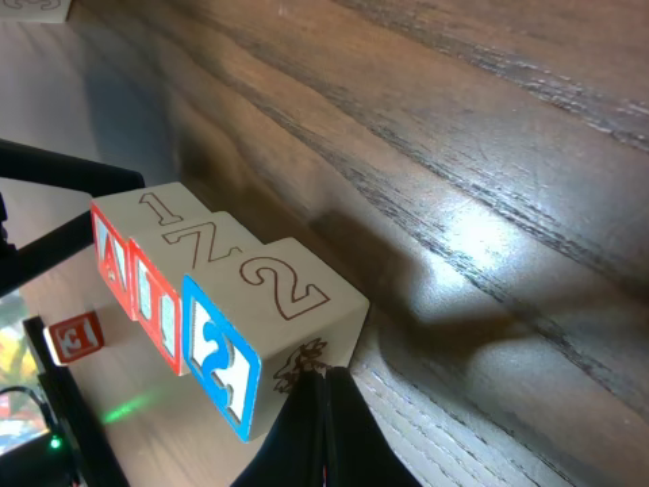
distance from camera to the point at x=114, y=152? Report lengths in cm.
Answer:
19.3 centimeters from the camera.
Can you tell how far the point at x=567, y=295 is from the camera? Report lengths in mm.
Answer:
Depth: 66 millimeters.
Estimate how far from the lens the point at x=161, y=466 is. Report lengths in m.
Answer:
Roughly 0.291 meters from the viewpoint.
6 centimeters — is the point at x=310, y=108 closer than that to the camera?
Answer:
no
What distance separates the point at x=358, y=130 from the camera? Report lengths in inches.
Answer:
The depth is 3.4 inches.
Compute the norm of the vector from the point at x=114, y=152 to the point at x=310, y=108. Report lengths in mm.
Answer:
The distance is about 134 millimeters.
